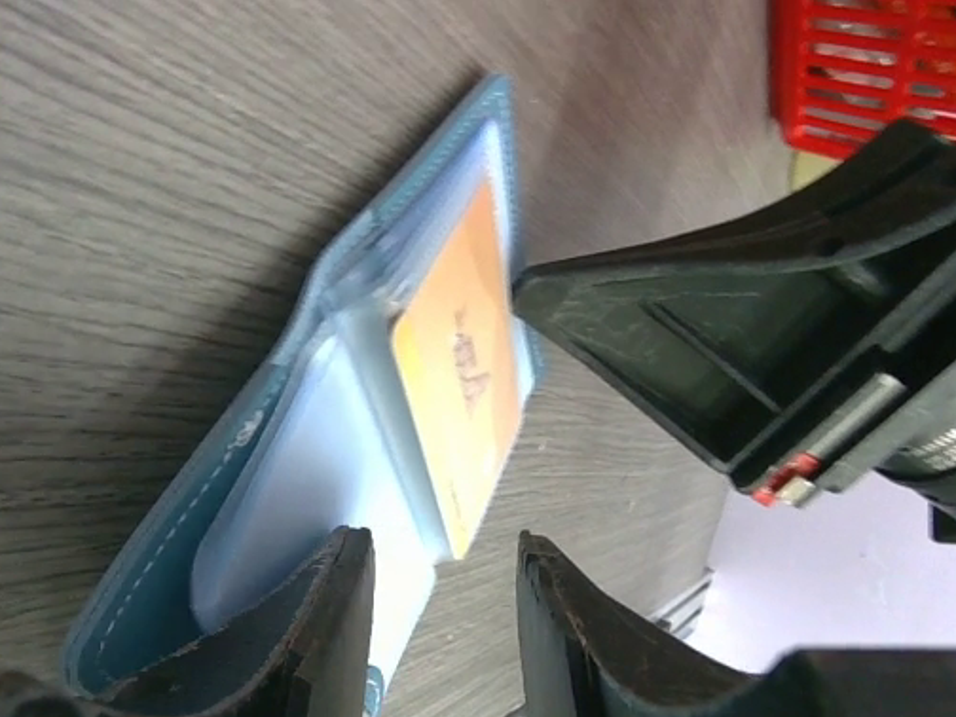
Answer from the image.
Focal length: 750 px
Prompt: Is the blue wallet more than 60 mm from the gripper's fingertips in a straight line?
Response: no

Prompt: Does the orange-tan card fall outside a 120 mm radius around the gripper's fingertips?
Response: no

